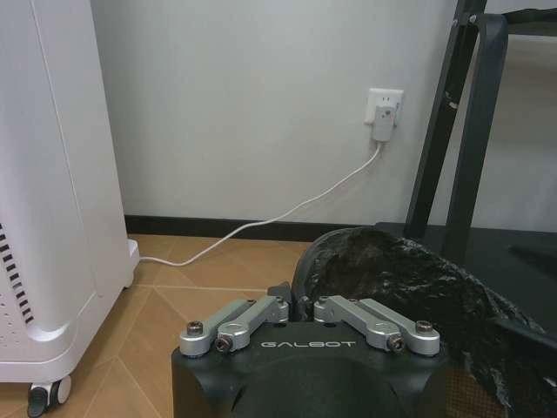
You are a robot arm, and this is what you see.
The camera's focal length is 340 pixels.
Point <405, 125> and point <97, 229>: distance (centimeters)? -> 73.1 cm
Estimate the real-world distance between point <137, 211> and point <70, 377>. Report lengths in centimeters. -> 49.8 cm
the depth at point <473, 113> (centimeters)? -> 59.4 cm
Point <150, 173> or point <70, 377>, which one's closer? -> point <70, 377>
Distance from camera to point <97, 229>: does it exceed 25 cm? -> yes
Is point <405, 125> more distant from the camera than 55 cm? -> yes
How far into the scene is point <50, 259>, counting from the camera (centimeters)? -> 44.3 cm
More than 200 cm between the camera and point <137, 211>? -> no
